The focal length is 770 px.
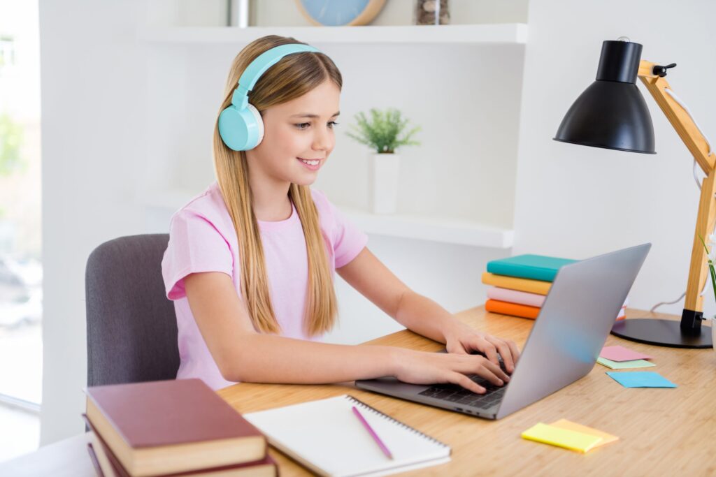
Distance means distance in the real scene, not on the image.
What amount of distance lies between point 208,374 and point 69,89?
1541 millimetres

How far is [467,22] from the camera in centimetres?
208

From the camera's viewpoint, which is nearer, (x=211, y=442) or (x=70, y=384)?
(x=211, y=442)

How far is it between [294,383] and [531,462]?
37 centimetres

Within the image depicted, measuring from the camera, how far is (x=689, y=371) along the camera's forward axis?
4.19 feet

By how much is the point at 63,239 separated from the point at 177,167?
48 cm

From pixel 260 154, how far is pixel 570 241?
31.8 inches

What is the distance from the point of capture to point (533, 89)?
6.11ft

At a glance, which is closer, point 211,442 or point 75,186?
point 211,442

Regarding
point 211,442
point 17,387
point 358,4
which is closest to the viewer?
point 211,442

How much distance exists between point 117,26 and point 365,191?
961 millimetres

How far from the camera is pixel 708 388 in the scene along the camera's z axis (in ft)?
3.92

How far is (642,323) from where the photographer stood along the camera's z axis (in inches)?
61.8

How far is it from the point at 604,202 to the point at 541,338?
90cm

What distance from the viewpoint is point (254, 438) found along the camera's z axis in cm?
76

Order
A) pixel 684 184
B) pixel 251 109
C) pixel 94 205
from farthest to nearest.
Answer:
1. pixel 94 205
2. pixel 684 184
3. pixel 251 109

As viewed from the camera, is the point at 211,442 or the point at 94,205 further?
the point at 94,205

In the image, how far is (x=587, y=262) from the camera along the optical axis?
100cm

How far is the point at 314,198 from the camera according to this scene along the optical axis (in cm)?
165

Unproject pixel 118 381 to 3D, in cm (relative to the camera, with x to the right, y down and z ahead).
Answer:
(-45, 27, 145)

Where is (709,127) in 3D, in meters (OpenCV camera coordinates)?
(0.76, -0.24, 1.67)

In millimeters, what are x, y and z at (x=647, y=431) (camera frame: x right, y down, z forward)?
(377, 252, 1007)

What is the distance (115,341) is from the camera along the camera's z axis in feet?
4.76
